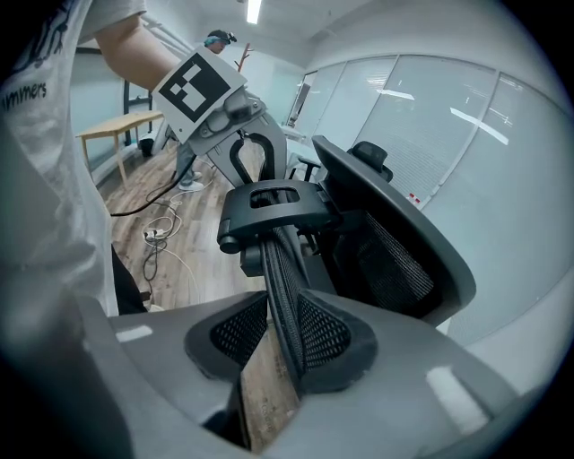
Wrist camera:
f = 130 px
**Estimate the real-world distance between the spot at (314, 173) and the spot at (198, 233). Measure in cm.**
143.1

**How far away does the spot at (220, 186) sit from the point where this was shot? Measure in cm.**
172.2

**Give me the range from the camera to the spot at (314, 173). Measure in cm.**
157.2

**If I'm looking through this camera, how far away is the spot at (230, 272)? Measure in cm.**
102.7

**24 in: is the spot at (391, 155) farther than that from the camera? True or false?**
true

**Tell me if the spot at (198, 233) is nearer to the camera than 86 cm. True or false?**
false

